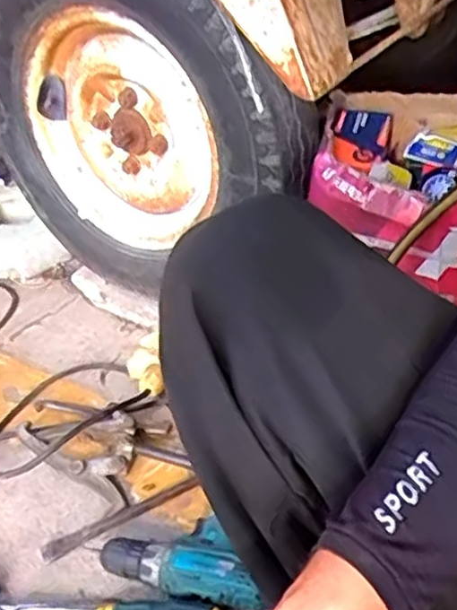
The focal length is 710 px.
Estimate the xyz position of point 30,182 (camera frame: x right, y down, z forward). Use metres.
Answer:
(-0.299, -0.185, 1.095)

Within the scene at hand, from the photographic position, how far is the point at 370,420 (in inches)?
15.43

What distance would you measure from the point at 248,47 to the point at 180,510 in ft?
1.749

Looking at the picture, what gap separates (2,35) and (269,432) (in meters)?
0.855

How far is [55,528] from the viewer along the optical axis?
2.741 feet

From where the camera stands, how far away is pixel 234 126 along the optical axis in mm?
842

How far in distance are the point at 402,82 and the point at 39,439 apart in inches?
40.75

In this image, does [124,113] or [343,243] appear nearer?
[343,243]

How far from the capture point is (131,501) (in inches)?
33.51

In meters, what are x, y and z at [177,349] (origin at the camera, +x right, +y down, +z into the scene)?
(-0.031, 0.028, 0.447)

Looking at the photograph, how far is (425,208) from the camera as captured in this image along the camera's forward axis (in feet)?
2.562

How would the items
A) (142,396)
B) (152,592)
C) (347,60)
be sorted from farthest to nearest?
1. (142,396)
2. (347,60)
3. (152,592)

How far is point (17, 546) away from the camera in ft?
2.701

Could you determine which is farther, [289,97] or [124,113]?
[124,113]

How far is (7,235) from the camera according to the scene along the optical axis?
1.230m

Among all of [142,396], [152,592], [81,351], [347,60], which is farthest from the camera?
[81,351]

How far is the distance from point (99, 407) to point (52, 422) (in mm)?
69

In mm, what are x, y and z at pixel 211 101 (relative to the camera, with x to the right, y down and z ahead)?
(-19, -240, 849)

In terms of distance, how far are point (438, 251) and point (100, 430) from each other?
44.8 centimetres

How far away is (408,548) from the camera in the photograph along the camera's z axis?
1.054 feet

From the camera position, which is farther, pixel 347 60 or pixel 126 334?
pixel 126 334

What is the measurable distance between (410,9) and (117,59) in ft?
1.249

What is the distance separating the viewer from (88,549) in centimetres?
79.6
